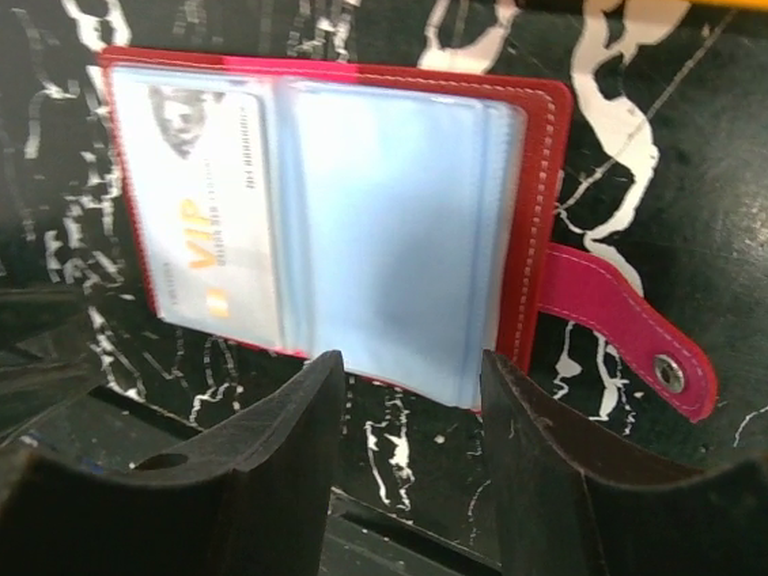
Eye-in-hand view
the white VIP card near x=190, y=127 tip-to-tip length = 0.093 metres.
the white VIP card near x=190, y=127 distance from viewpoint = 0.166 metres.
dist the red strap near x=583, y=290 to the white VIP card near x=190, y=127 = 0.129 metres.
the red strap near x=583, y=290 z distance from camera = 0.145 metres.
